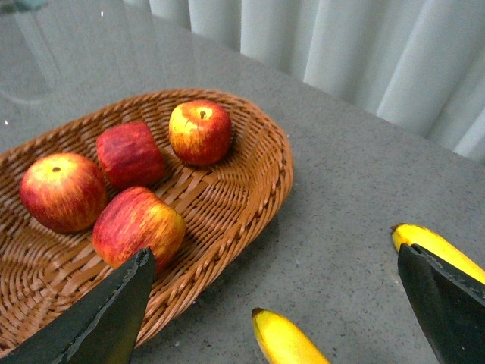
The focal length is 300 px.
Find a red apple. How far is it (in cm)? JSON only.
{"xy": [63, 187], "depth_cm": 25.7}
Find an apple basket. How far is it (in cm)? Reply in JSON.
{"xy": [229, 199], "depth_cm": 32.2}
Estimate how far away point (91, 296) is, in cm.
7.5
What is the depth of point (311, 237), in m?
0.315
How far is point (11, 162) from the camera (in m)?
0.290
